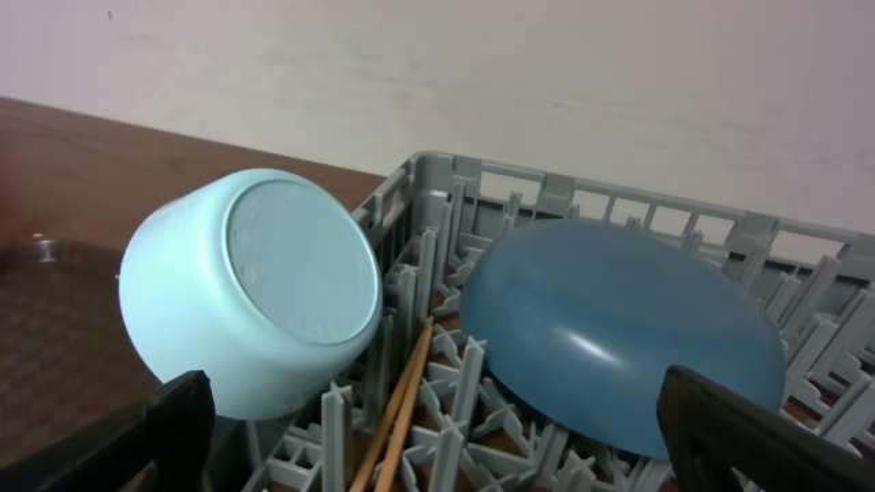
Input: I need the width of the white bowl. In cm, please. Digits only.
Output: 11.0
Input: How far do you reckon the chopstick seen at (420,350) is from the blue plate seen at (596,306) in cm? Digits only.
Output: 13.2
